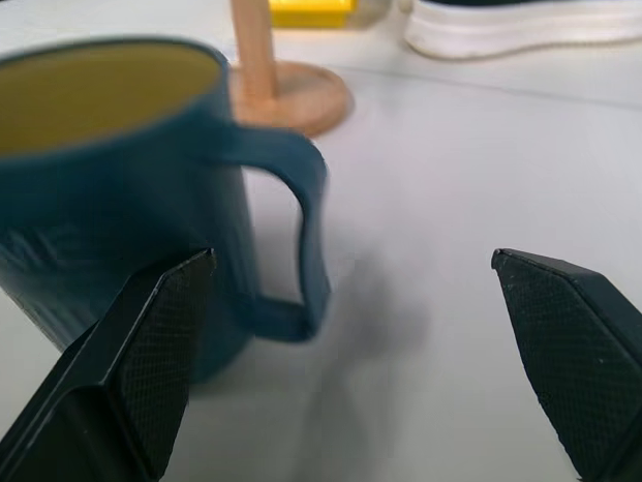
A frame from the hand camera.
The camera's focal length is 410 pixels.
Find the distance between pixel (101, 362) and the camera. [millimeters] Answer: 57 mm.
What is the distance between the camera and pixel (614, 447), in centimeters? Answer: 6.2 cm.
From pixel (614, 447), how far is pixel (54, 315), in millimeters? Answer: 117 mm.
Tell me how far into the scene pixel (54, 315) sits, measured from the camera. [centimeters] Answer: 9.9 cm.
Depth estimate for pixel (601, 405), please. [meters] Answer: 0.064 m.
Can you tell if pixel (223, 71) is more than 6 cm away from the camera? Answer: Yes.
